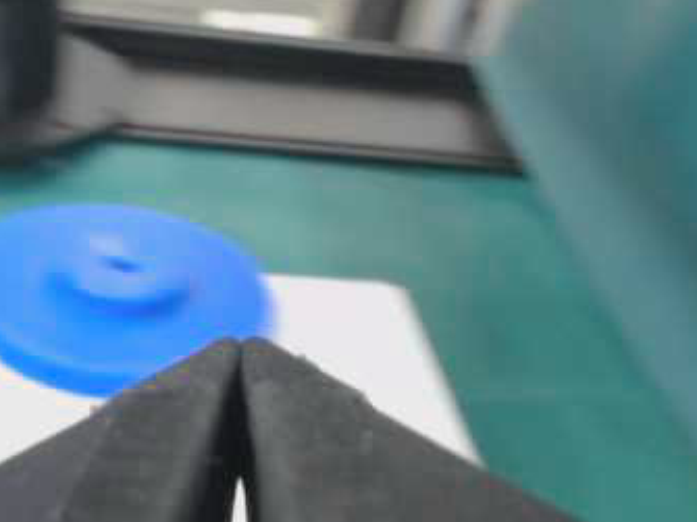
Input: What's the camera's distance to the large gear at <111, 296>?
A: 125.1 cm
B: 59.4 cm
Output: B
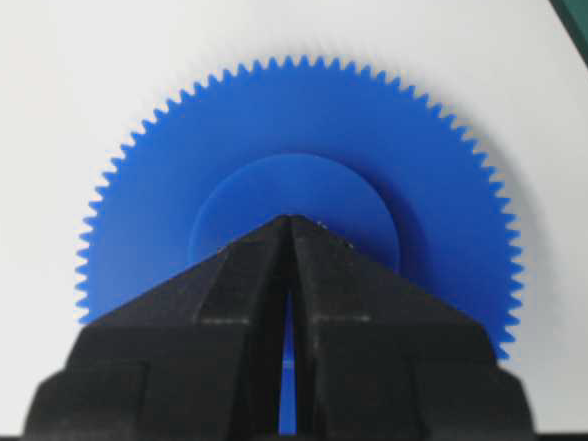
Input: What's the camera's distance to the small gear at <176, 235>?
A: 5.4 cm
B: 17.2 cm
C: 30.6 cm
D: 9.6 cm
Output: B
